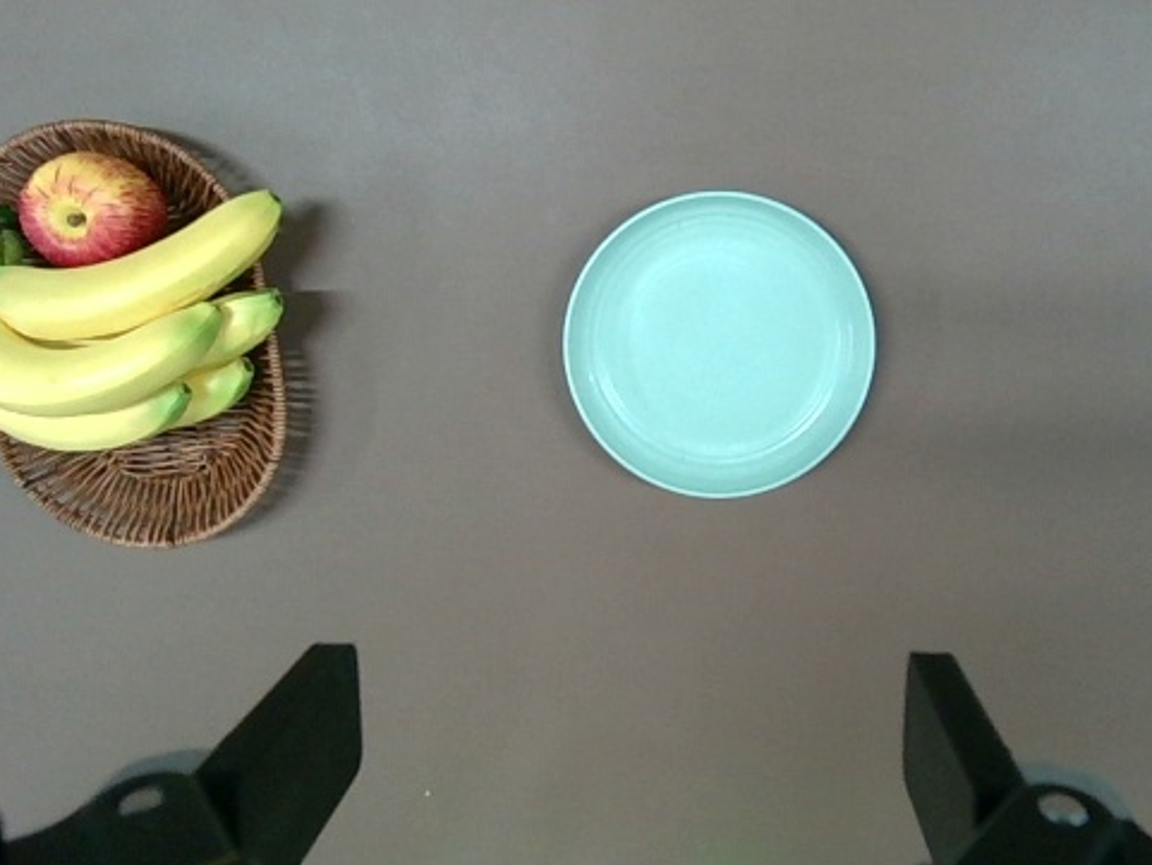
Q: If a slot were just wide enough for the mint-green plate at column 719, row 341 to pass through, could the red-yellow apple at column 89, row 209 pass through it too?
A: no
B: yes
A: B: yes
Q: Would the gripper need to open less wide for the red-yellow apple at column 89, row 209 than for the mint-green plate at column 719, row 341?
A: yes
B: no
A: A: yes
